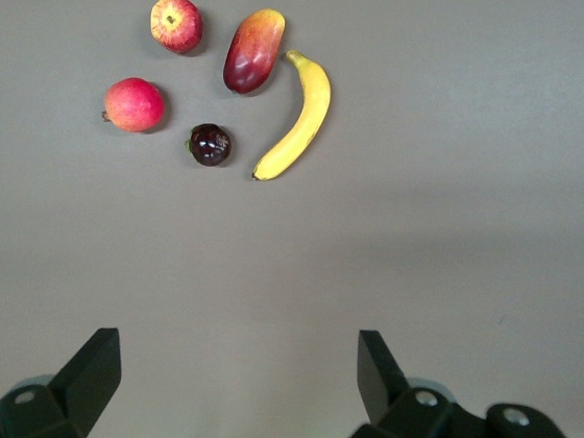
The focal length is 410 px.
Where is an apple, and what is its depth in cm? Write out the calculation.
Location: (176, 24)
Edge pixels: (150, 23), (201, 23)
Apparent size = 201 - 150 = 51 px
Actual size ~ 6.7 cm
Distance from the camera = focal length * actual size / apparent size = 410 * 6.7 / 51 = 53.9 cm
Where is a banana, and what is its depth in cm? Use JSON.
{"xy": [311, 117], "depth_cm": 56.2}
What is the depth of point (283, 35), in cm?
58.5
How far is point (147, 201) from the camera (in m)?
0.630
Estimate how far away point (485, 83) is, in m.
0.576
